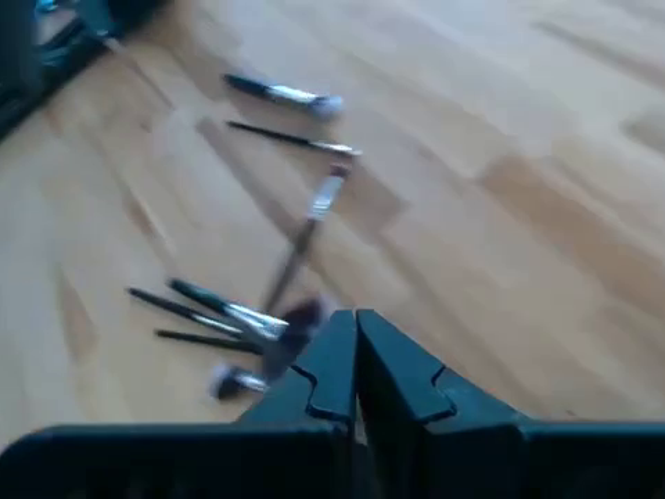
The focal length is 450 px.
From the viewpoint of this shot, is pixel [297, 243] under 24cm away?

nope

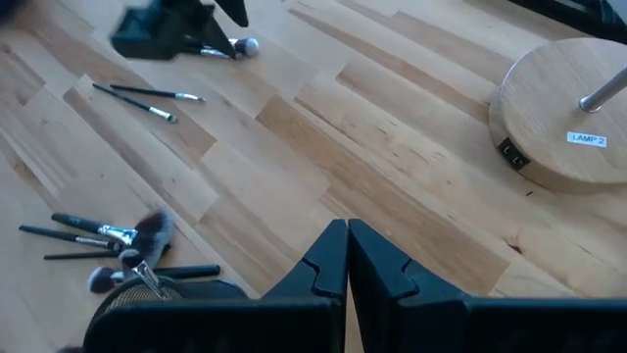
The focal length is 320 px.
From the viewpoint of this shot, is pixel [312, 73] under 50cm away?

yep

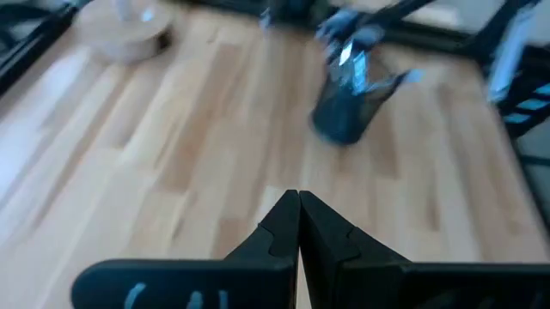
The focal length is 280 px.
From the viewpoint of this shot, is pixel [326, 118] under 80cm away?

yep

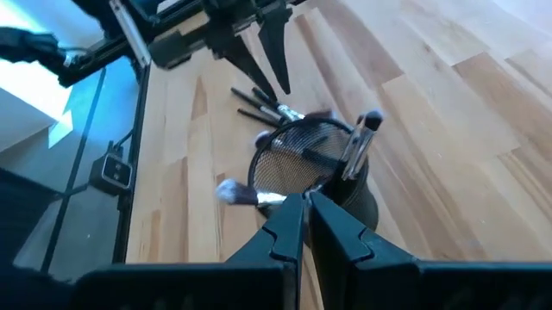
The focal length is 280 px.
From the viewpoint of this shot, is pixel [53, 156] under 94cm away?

nope

